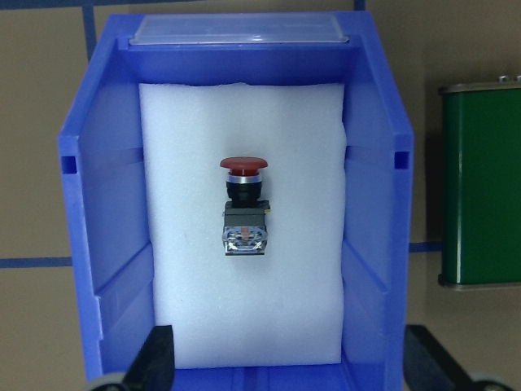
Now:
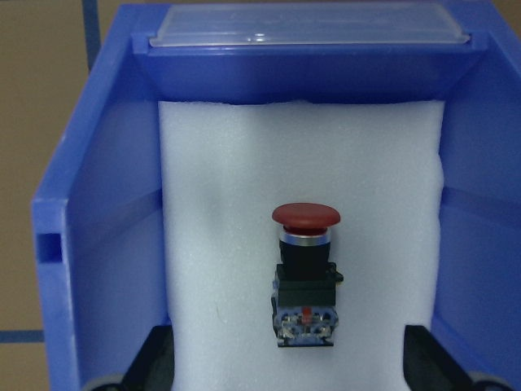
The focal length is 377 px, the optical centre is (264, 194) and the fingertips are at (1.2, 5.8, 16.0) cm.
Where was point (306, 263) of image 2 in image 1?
[244, 195]
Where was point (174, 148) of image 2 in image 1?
[150, 117]
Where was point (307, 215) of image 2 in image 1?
[244, 161]
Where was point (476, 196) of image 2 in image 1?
[366, 152]
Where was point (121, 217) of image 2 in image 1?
[113, 157]
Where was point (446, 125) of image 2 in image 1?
[346, 101]
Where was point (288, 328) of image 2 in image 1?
[232, 242]
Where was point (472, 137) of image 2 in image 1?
[361, 109]
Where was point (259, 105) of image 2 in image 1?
[211, 86]
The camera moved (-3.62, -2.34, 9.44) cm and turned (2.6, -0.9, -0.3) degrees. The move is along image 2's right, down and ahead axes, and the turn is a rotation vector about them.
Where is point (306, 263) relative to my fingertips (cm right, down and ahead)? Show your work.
Match in image 1: (244, 195)
Lens distortion: small
Without the rotation = (244, 195) rotated by (-2.6, 0.9, 0.3) degrees = (250, 212)
Shift in x = 250 - 306 = -56 px
Pixels from centre = 250 - 264 = -14 px
Depth = (focal length * move right - pixels from centre * move ahead) / shift = (377 * (-3.62) - (-14) * 9.44) / (-56) = (-1364.74 - (-132.16)) / (-56) = -1232.58 / (-56) = 22.0 cm
Right of the camera = (x - centre x) * depth / focal length = (306 - 264) * 22.0 / 377 = 2.5 cm
Down from the camera = (y - centre y) * depth / focal length = (263 - 194) * 22.0 / 377 = 4.0 cm
Offset = (right, down, depth) - fingertips = (2.5, 4.0, 22.0) - (1.2, 5.8, 16.0) = (1.3, -1.8, 6.0) cm
Between the fingers? no
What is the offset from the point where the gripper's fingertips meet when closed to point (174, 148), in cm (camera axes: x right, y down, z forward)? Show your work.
Match in image 1: (150, 117)
Lens distortion: small
Without the rotation = (150, 117) rotated by (-2.6, 0.9, 0.3) degrees = (158, 134)
Shift in x = 158 - 174 = -16 px
Pixels from centre = 158 - 264 = -106 px
Depth = (focal length * move right - pixels from centre * move ahead) / shift = (377 * (-3.62) - (-106) * 9.44) / (-16) = (-1364.74 - (-1000.64)) / (-16) = -364.1 / (-16) = 22.8 cm
Right of the camera = (x - centre x) * depth / focal length = (174 - 264) * 22.8 / 377 = -5.4 cm
Down from the camera = (y - centre y) * depth / focal length = (148 - 194) * 22.8 / 377 = -2.8 cm
Offset = (right, down, depth) - fingertips = (-5.4, -2.8, 22.8) - (1.2, 5.8, 16.0) = (-6.6, -8.6, 6.8) cm
Between the fingers? no
